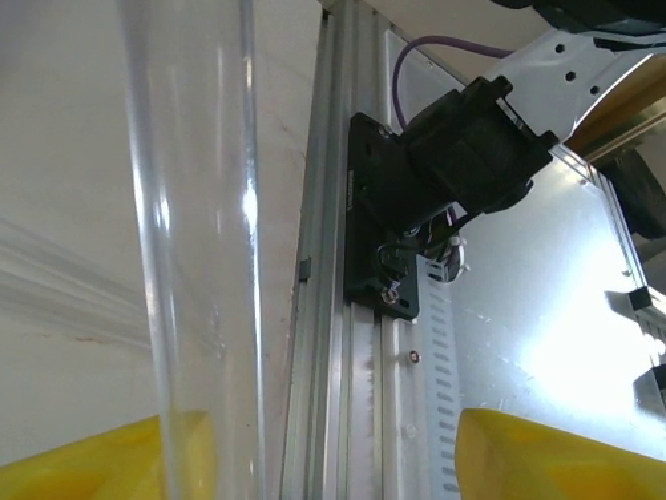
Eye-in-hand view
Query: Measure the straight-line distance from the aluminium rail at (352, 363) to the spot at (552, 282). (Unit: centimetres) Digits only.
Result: 34.1
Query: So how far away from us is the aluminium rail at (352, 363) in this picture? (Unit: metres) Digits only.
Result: 0.364
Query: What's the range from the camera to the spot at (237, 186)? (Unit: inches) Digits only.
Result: 14.4
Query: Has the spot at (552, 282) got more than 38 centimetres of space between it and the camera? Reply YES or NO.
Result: YES
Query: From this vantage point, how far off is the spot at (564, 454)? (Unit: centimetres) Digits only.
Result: 7.3
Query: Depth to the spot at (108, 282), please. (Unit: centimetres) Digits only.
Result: 27.8
